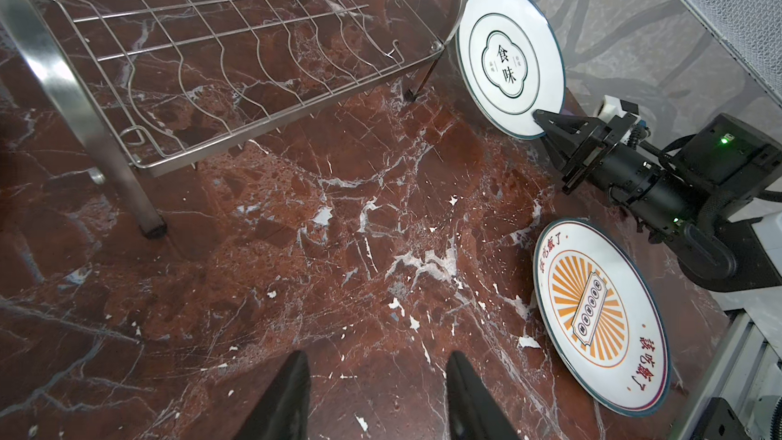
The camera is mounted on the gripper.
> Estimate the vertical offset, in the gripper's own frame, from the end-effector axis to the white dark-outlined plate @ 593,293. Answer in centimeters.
18.9 cm down
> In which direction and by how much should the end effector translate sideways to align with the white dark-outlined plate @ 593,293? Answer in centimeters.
26.3 cm to the right
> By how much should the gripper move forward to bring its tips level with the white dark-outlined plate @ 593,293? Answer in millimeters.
228 mm
